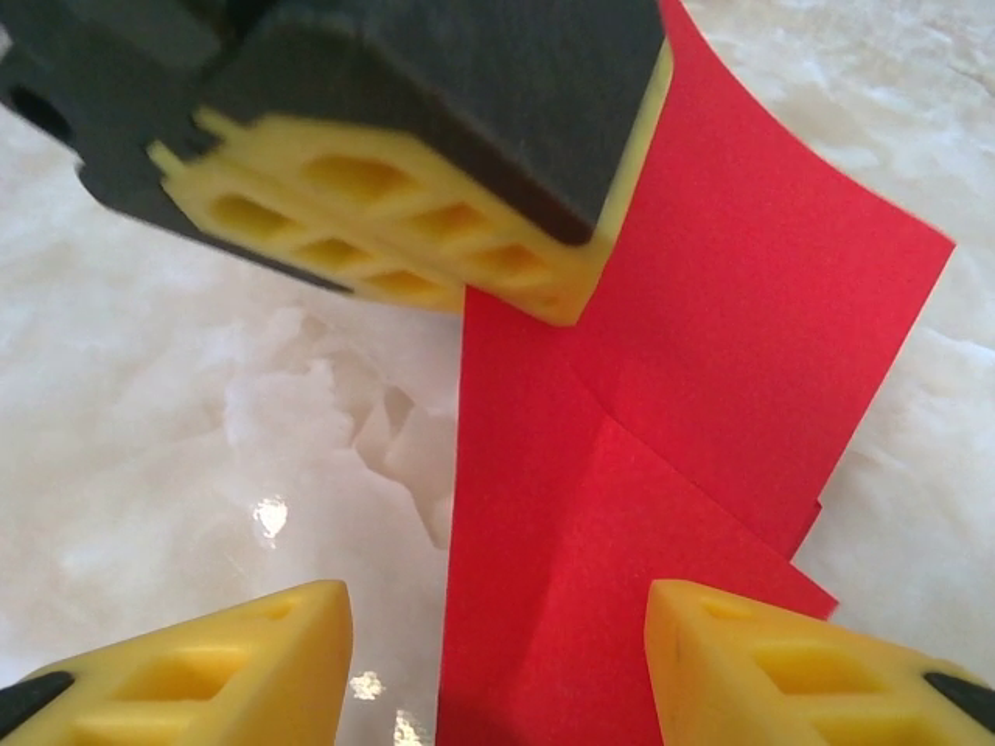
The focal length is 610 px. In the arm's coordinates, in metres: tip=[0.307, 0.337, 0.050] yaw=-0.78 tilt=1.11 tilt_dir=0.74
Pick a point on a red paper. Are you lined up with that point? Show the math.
Red paper: pixel (661, 439)
Where the gripper would land if lowered vertically: (486, 664)
Gap right in the picture ~ 0.042 m
Gap up in the picture ~ 0.050 m
Picture right, in the arm's axes = (cos(yaw), sin(yaw)) = (cos(-0.78), sin(-0.78)) = (0.711, -0.703)
Picture up, in the arm's axes = (-sin(yaw), cos(yaw)) = (0.703, 0.711)
Move = gap right * picture right + gap up * picture up = 0.042 * (0.711, -0.703) + 0.050 * (0.703, 0.711) = (0.065, 0.006) m
Goal = tip + move = (0.307, 0.337) + (0.065, 0.006) = (0.372, 0.343) m
Distance to move = sqrt(0.065**2 + 0.006**2) = 0.065 m
Lined up (within 0.02 m)? 0.065 >= 0.02, so no
